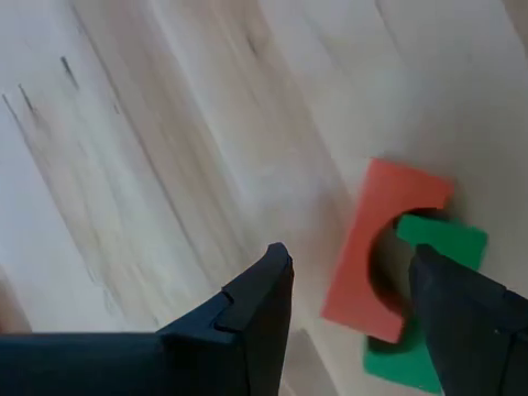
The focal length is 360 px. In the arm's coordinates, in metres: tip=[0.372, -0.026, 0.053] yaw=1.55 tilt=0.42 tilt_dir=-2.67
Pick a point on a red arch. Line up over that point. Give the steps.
Red arch: at (355, 257)
Spot straight below the gripper: (355, 256)
Offset right in the image ≈ 0.000 m
Offset up in the image ≈ 0.000 m
Image right, in the arm's axes = (cos(yaw), sin(yaw)) = (cos(1.55), sin(1.55)) = (0.021, 1.000)
Image up, in the arm's axes = (-sin(yaw), cos(yaw)) = (-1.000, 0.021)
Move = offset right × image right + offset up × image up = 0.000 × (0.021, 1.000) + 0.000 × (-1.000, 0.021) = (0.000, 0.000) m
Goal = tip + move = (0.372, -0.026) + (0.000, 0.000) = (0.372, -0.026) m
Distance to move = √(0.000² + 0.000²) = 0.000 m
Lined up to begin with (within 0.02 m)? 0.000 < 0.02, so yes
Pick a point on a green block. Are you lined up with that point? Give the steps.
Green block: at (454, 240)
Spot straight below the gripper: (355, 256)
Offset right in the image ≈ 0.033 m
Offset up in the image ≈ 0.006 m
Image right, in the arm's axes = (cos(yaw), sin(yaw)) = (cos(1.55), sin(1.55)) = (0.021, 1.000)
Image up, in the arm's axes = (-sin(yaw), cos(yaw)) = (-1.000, 0.021)
Move = offset right × image right + offset up × image up = 0.033 × (0.021, 1.000) + 0.006 × (-1.000, 0.021) = (-0.005, 0.033) m
Goal = tip + move = (0.372, -0.026) + (-0.005, 0.033) = (0.367, 0.007) m
Distance to move = √((-0.005)² + 0.033²) = 0.033 m
Lined up (within 0.02 m)? 0.033 ≥ 0.02, so no
